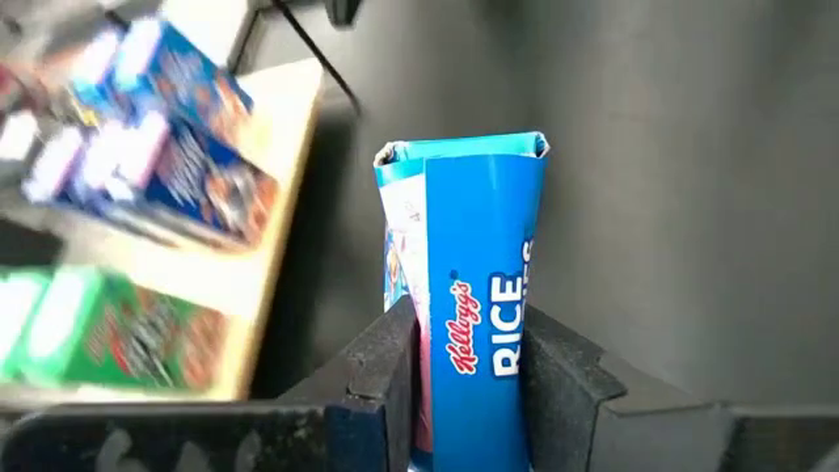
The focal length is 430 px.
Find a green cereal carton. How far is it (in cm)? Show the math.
Location: (118, 334)
Endpoints: (121, 386), (125, 277)
Span in the image = sqrt((125 - 121)**2 + (386 - 277)**2) = 109 px
Real span ~ 7.3 cm
Depth = focal length * real span / span in the image = 430 * 7.3 / 109 = 28.8 cm
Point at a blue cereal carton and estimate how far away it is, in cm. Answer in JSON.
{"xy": [167, 76], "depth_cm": 38.9}
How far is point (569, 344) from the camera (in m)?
0.08
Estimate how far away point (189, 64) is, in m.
0.41
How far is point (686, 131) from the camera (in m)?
0.34
